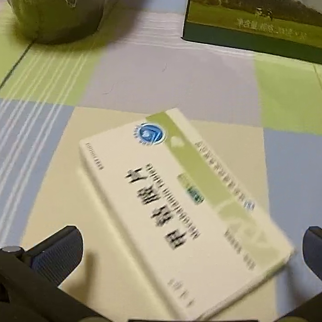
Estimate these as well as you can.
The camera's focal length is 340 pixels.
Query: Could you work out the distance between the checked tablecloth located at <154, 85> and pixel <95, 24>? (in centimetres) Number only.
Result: 9.3
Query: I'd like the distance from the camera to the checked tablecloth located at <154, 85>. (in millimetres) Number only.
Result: 270
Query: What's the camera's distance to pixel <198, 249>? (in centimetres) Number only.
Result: 15.9
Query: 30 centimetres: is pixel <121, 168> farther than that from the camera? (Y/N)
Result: N
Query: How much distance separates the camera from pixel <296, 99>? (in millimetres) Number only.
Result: 279
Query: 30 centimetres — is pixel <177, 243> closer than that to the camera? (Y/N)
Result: Y
